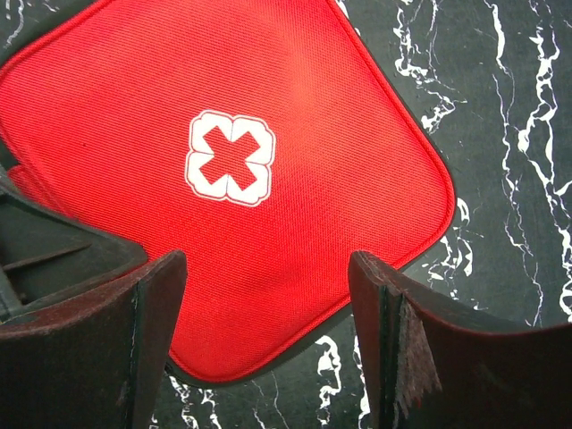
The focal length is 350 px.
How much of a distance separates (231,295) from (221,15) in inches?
6.87

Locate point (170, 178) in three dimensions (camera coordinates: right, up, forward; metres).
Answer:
(-0.073, 0.025, 0.220)

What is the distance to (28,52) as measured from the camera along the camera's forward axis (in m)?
0.211

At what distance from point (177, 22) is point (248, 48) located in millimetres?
46

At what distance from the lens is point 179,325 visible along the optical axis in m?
0.232

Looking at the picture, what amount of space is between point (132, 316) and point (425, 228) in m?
0.194

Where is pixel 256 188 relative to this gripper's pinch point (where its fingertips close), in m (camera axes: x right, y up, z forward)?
(-0.011, 0.035, 0.069)

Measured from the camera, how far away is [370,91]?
22.2 cm

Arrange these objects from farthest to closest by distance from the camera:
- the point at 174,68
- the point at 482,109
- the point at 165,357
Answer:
the point at 482,109 → the point at 174,68 → the point at 165,357

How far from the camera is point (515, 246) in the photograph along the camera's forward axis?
345 mm

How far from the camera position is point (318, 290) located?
9.13 inches

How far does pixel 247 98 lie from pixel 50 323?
6.90 inches

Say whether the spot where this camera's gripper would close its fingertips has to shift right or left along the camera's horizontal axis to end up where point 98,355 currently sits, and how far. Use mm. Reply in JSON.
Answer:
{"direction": "left", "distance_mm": 33}

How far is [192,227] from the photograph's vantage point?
22.4 centimetres

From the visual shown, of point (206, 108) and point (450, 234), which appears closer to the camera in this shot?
point (206, 108)

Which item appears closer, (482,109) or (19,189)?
(19,189)

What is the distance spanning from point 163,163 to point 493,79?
0.311 m

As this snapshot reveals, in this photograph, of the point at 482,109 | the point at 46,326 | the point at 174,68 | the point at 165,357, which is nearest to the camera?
the point at 46,326

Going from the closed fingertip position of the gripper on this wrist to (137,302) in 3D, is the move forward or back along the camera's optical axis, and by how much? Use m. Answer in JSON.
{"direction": "back", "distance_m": 0.052}

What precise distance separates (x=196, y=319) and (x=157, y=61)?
165 millimetres

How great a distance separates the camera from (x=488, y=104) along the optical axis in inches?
13.04

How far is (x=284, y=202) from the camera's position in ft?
0.724

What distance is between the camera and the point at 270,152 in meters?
0.217

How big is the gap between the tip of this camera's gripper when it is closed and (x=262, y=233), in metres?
0.074

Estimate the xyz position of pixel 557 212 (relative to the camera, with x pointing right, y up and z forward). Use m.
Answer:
(0.269, 0.006, 0.345)

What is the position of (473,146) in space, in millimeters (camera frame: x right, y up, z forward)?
(178, 68, 333)

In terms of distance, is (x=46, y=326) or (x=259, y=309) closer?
(x=46, y=326)
